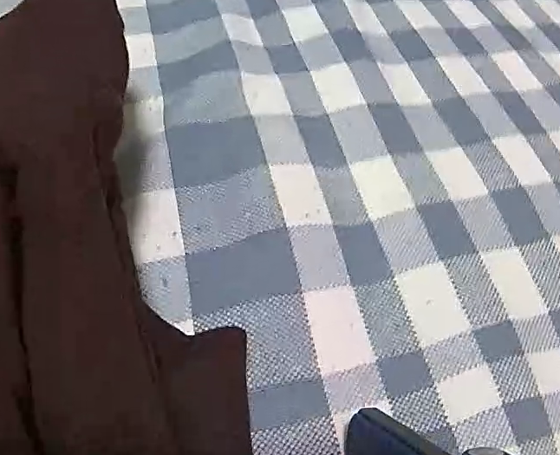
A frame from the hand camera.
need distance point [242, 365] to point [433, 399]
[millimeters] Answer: 54
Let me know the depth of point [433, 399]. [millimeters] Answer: 171
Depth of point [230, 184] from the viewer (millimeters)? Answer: 217
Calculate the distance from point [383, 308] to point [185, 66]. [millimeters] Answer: 134
